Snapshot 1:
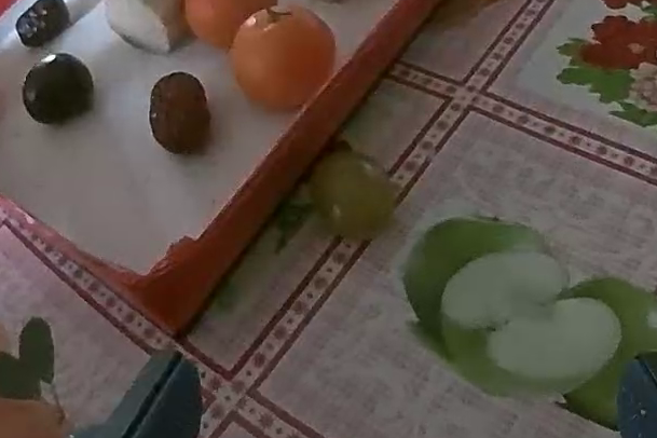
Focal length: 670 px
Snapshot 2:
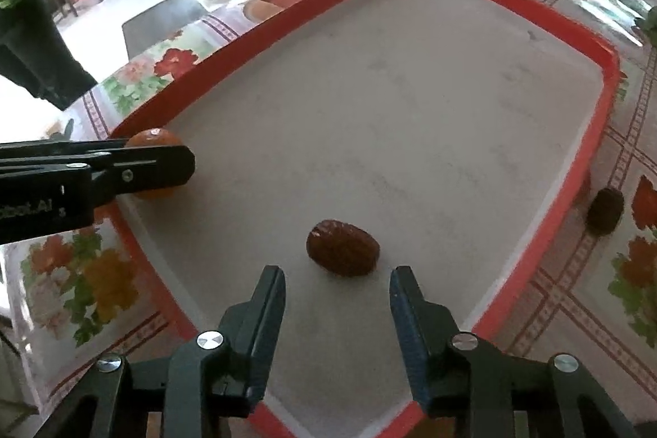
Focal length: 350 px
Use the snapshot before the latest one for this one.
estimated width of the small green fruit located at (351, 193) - 1.1 inches
